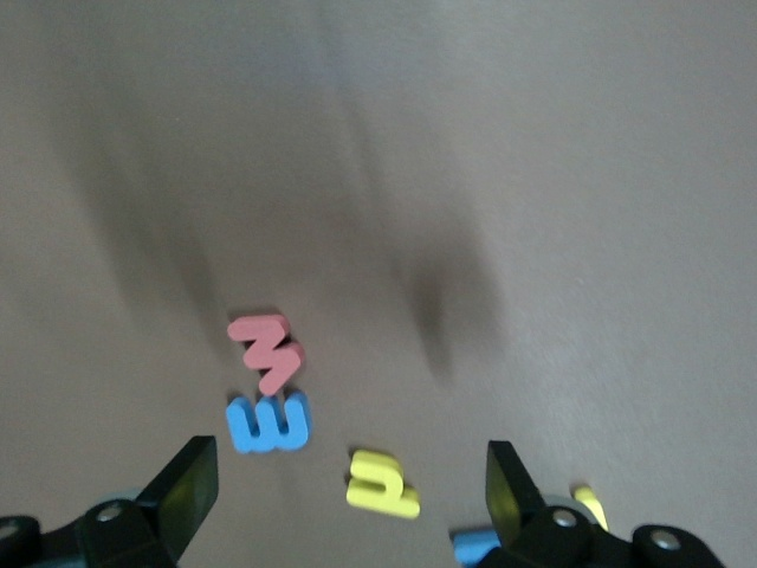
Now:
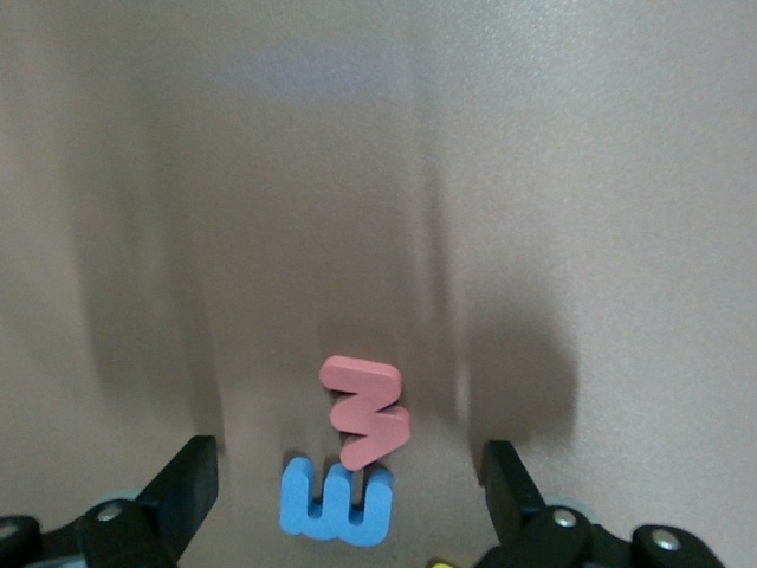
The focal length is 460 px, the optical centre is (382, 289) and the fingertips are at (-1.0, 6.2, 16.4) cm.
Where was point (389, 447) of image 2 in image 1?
[289, 373]
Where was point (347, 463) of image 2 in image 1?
[265, 391]
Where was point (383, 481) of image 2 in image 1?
[295, 398]
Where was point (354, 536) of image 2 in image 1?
[286, 443]
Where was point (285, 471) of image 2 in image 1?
[226, 407]
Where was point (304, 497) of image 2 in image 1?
[245, 424]
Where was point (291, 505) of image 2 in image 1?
[238, 432]
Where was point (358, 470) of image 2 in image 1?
[275, 394]
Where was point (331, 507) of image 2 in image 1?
[265, 426]
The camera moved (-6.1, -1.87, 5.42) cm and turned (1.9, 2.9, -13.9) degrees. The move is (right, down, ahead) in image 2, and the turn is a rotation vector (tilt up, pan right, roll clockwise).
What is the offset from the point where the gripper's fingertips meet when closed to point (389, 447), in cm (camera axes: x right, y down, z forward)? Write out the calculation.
In image 1: (289, 373)
Lens distortion: small
Corrected for the turn = (289, 373) rotated by (-1.9, -2.9, 13.9) degrees = (244, 362)
Disparity in x = 244 - 389 = -145 px
Pixels from centre = 244 - 382 = -138 px
Depth = (focal length × move right - pixels from centre × move ahead) / disparity = (460 × (-6.1) - (-138) × 5.42) / (-145) = (-2806 - (-747.96)) / (-145) = -2058.04 / (-145) = 14.2 cm
Right of the camera = (x - centre x) × depth / focal length = (389 - 382) × 14.2 / 460 = 0.2 cm
Down from the camera = (y - centre y) × depth / focal length = (447 - 289) × 14.2 / 460 = 4.9 cm
Offset = (right, down, depth) - fingertips = (0.2, 4.9, 14.2) - (-1.0, 6.2, 16.4) = (1.2, -1.3, -2.2) cm
Would closing now pinch that exact spot? maybe
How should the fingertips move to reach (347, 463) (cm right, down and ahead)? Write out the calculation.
In image 1: (265, 391)
Lens distortion: small
Corrected for the turn = (265, 391) rotated by (-1.9, -2.9, 13.9) degrees = (216, 374)
Disparity in x = 216 - 347 = -131 px
Pixels from centre = 216 - 382 = -166 px
Depth = (focal length × move right - pixels from centre × move ahead) / disparity = (460 × (-6.1) - (-166) × 5.42) / (-131) = (-2806 - (-899.72)) / (-131) = -1906.28 / (-131) = 14.6 cm
Right of the camera = (x - centre x) × depth / focal length = (347 - 382) × 14.6 / 460 = -1.1 cm
Down from the camera = (y - centre y) × depth / focal length = (463 - 289) × 14.6 / 460 = 5.5 cm
Offset = (right, down, depth) - fingertips = (-1.1, 5.5, 14.6) - (-1.0, 6.2, 16.4) = (-0.1, -0.7, -1.8) cm
Would closing now pinch that exact spot? yes
